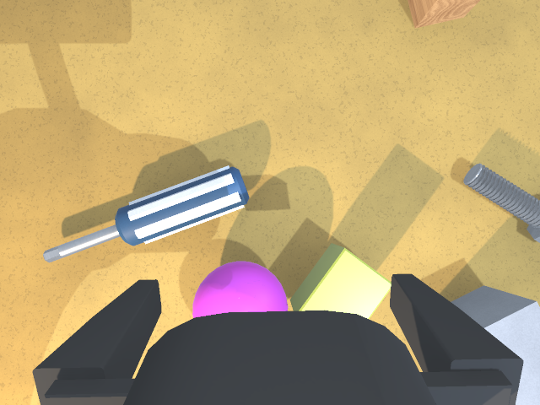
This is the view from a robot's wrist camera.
Question: Compute the depth of the spot at pixel <500, 207> in camera coordinates. (Unit: millimetres) Reply in plain English.
Answer: Maybe 259 mm.

Question: Which is the more faraway one, the bolt located at <506, 197> or the ball located at <239, 290>? Reply in plain English.
Answer: That's the bolt.

Question: Tell me how much more distant the spot at pixel <484, 122> is than the block located at <341, 285>. (Unit: millimetres) Reply in plain English.
Answer: It's 51 mm deeper.

